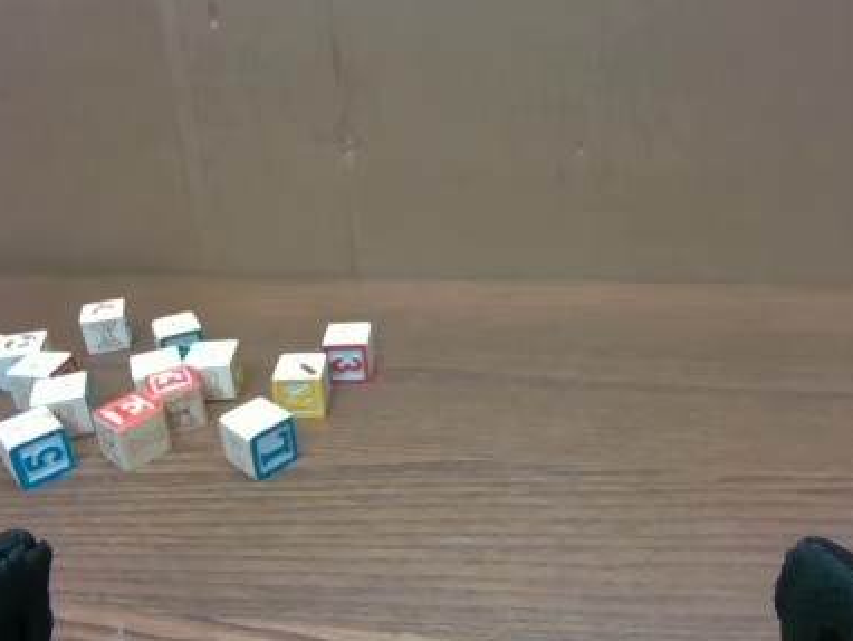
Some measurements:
1. Poking the lettered cube located at (302, 369) so it drifts away from the A-lettered cube located at (34, 445): right or left side, as the camera sees it?
[A] left [B] right
[A] left
2. Shifting my gaze from the lettered cube located at (302, 369) to the A-lettered cube located at (34, 445) in this shot, do my eyes move left or right?
[A] right [B] left
[B] left
